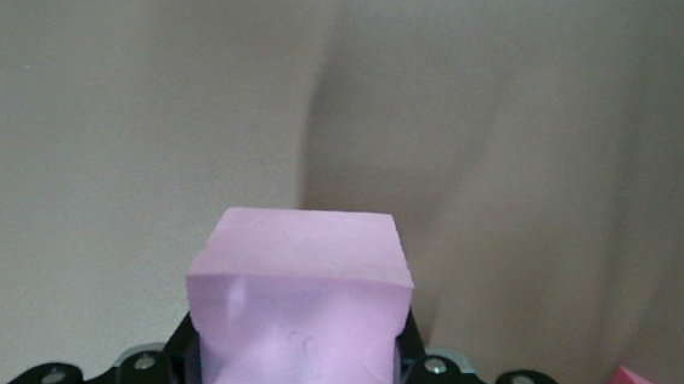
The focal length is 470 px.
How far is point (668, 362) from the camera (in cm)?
23.8
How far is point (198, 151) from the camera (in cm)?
23.8
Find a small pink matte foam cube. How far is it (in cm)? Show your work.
Position in the image: (299, 293)
Endpoints: (194, 326), (402, 326)
Span in pixels = 402 - 194 = 208 px
Actual span ~ 5.8 cm
Distance from the camera = focal length * actual span / span in pixels = 470 * 5.8 / 208 = 13.1 cm
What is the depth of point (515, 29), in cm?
22.7
